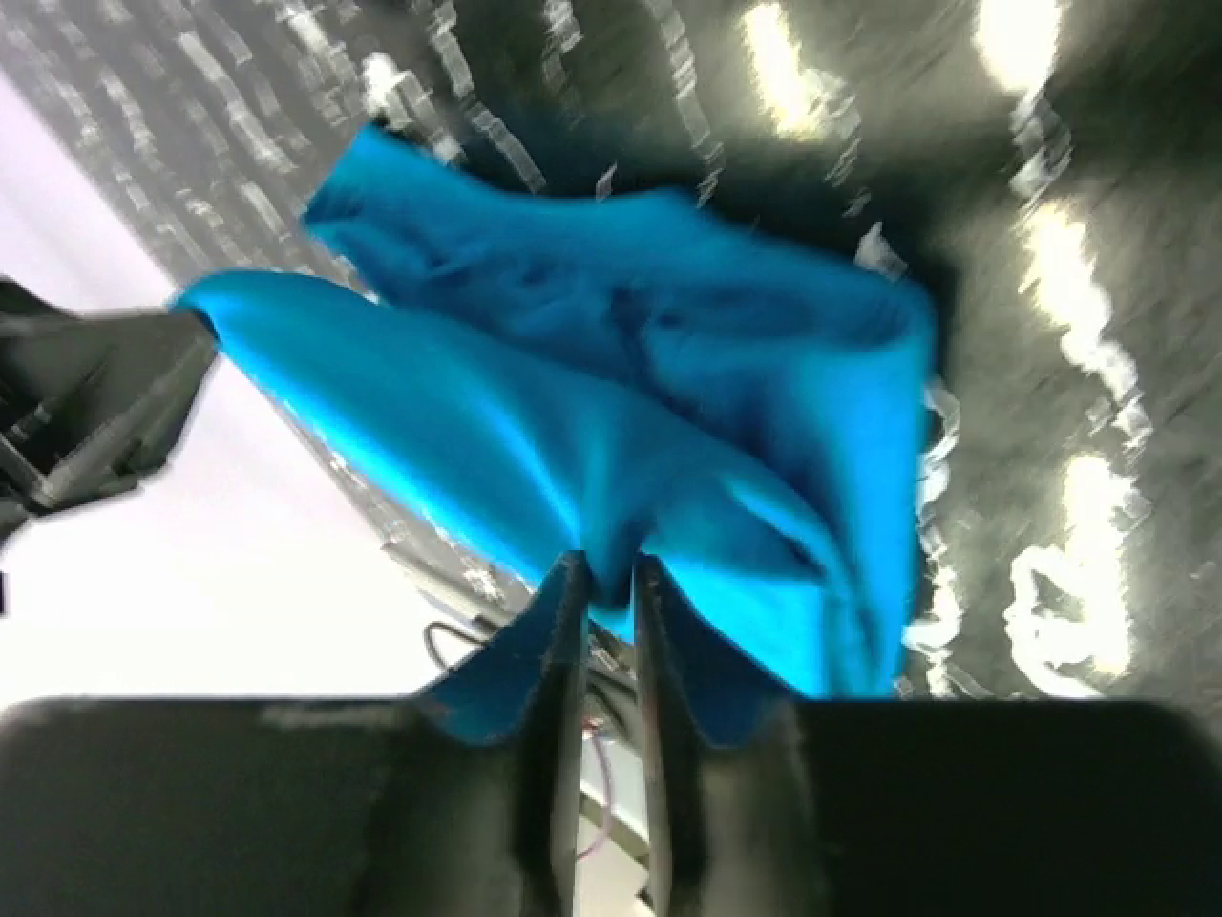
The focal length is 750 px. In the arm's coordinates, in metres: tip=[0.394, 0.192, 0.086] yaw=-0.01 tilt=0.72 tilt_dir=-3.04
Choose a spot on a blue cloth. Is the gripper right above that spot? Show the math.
Blue cloth: pixel (694, 390)
Where the gripper would land: (617, 555)
Error right in the image ≈ -0.021 m (measured parallel to the ground, though from here the point appears right of the landing spot)
Error up in the image ≈ -0.012 m (measured parallel to the ground, though from here the point appears above the landing spot)
Image right, in the arm's axes = (cos(yaw), sin(yaw)) = (cos(-0.01), sin(-0.01)) = (1.000, -0.010)
Image up, in the arm's axes = (-sin(yaw), cos(yaw)) = (0.010, 1.000)
Move = error right × image right + error up × image up = -0.021 × (1.000, -0.010) + (-0.012) × (0.010, 1.000) = (-0.021, -0.012) m
New position = tip + move = (0.394, 0.192) + (-0.021, -0.012) = (0.373, 0.180) m
Distance to move = √((-0.021)² + (-0.012)²) = 0.024 m
Lined up (within 0.02 m)? 0.024 ≥ 0.02, so no
